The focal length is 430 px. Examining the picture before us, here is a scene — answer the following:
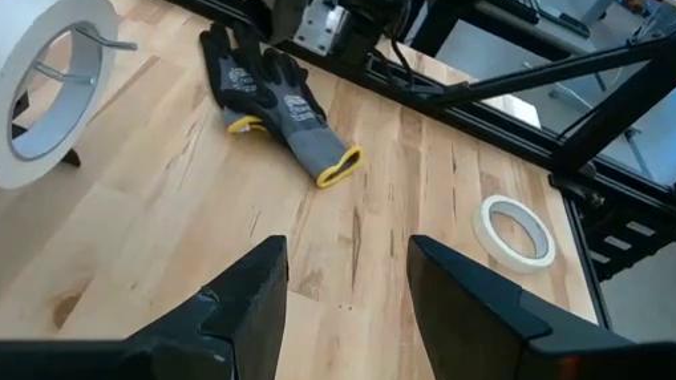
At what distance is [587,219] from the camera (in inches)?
27.63

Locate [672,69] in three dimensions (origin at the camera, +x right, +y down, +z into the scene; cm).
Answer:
(40.7, -14.7, 54.2)

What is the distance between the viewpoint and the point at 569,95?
309.0 centimetres

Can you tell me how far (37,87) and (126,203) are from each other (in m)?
0.160

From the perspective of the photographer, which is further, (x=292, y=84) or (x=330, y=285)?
(x=292, y=84)

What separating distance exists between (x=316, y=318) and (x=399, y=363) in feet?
0.258

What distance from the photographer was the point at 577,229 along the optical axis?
1.962 ft

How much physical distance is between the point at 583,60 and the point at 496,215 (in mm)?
230

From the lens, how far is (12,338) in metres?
0.264

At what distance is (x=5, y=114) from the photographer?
0.185 meters

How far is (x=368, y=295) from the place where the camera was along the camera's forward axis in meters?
0.395

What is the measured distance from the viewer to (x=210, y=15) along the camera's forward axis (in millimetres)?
579

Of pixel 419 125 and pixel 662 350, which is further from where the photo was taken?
pixel 419 125

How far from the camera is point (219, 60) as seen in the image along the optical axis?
51.7cm

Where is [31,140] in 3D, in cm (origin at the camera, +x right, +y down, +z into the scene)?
(-16.8, -2.7, 22.4)

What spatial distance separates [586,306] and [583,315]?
0.65 inches

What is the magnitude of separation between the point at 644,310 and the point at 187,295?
220.6 centimetres

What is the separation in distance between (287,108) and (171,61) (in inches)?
6.04

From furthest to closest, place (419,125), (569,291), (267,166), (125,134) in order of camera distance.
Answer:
(419,125), (569,291), (267,166), (125,134)

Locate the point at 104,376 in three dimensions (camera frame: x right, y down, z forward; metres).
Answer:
(-0.019, 0.015, 0.034)

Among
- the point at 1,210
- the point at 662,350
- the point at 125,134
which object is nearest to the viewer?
the point at 662,350

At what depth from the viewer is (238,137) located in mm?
458

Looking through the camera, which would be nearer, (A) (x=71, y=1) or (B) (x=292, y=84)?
(A) (x=71, y=1)
